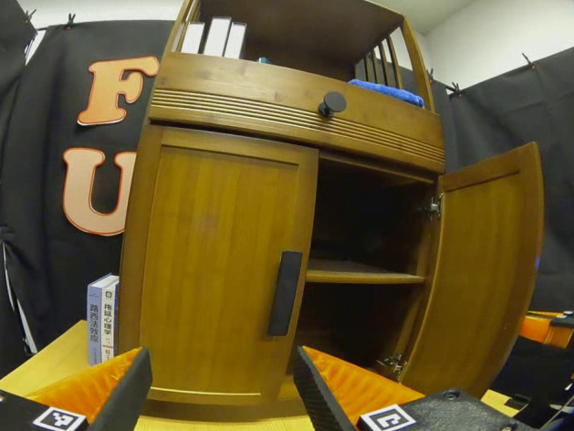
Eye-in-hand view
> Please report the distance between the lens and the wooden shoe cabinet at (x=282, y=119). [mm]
Roughly 436mm from the viewpoint.
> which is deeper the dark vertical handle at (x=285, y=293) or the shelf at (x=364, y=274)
the shelf
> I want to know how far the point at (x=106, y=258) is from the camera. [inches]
Somewhere near 32.7in.
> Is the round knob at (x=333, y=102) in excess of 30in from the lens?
no
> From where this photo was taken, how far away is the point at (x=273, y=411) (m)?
I'd say 0.515m.
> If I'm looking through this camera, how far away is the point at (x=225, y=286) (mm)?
The point at (x=225, y=286) sits about 417mm away.
